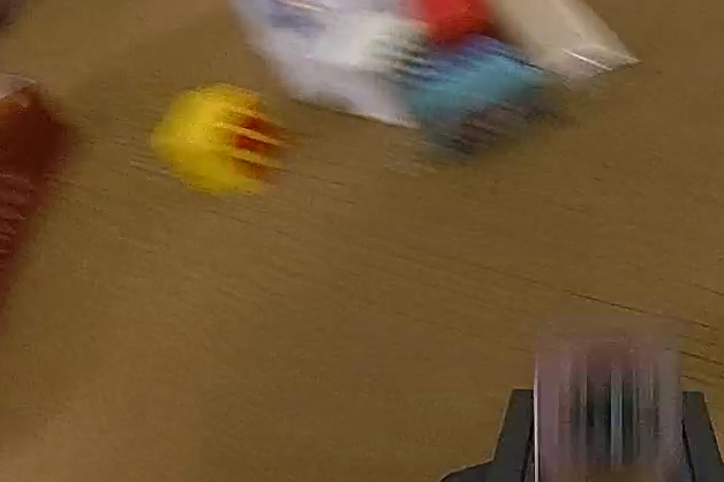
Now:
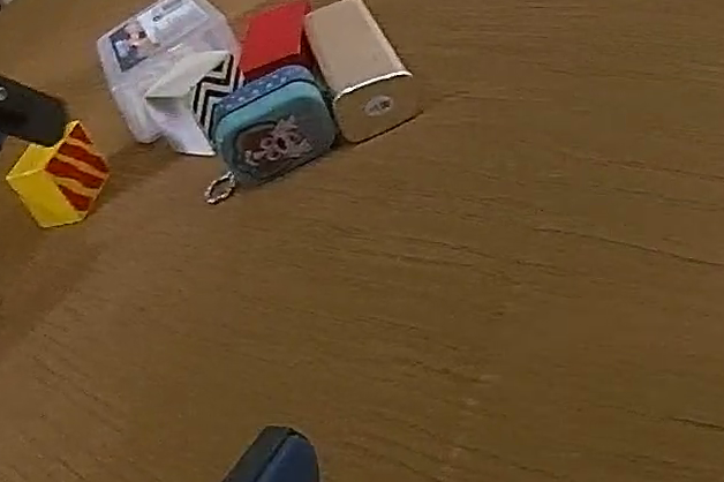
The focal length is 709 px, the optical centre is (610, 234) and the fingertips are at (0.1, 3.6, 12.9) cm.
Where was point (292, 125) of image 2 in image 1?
[510, 105]
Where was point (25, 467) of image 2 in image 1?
[224, 448]
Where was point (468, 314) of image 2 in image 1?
[717, 299]
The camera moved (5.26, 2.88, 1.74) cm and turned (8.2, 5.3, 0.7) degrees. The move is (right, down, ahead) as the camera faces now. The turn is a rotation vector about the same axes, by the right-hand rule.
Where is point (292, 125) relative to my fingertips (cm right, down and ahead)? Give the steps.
Same point in image 1: (510, 105)
Lens distortion: too large to triangulate
Depth: about 23.6 cm
Right of the camera: about -11.5 cm
Down from the camera: about -3.9 cm
From the fingertips = (right, down, depth) - fingertips = (-11.5, -3.9, 23.6) - (0.1, 3.6, 12.9) = (-11.6, -7.5, 10.7) cm
Between the fingers? no
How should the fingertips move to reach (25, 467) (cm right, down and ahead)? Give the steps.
Same point in image 1: (224, 448)
Lens distortion: too large to triangulate
Depth: about 16.6 cm
Right of the camera: about -19.5 cm
Down from the camera: about 7.8 cm
From the fingertips = (right, down, depth) - fingertips = (-19.5, 7.8, 16.6) - (0.1, 3.6, 12.9) = (-19.6, 4.2, 3.7) cm
Between the fingers? no
